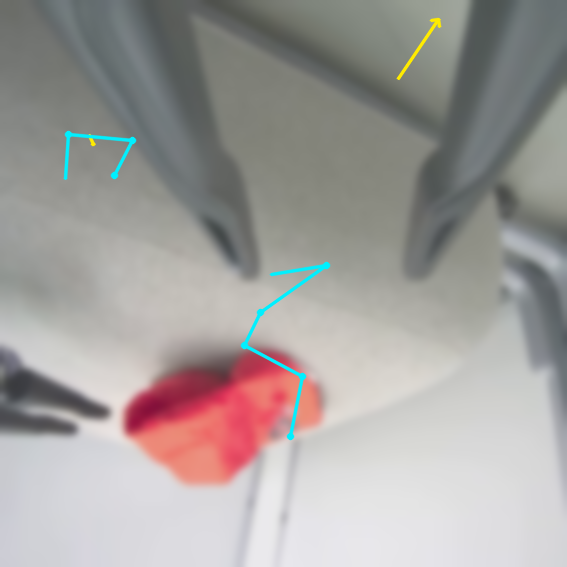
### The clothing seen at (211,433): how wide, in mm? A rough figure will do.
92

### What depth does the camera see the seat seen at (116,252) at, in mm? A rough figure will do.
264

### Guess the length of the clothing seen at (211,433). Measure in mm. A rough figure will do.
166

